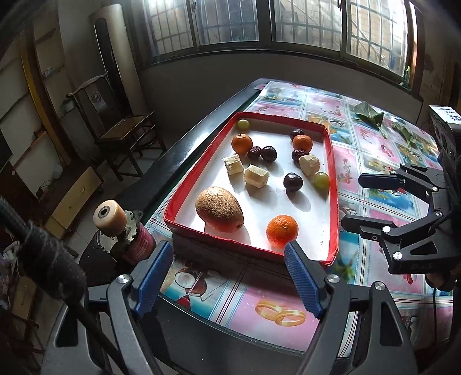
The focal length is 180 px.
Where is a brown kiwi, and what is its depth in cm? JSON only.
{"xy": [218, 208], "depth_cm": 19.5}
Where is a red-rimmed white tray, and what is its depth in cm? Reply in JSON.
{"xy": [333, 184], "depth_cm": 22.2}
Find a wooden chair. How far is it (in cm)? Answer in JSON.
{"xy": [124, 133], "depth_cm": 109.6}
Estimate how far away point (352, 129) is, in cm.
36.4
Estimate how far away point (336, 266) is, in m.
0.172
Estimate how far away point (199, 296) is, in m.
0.169
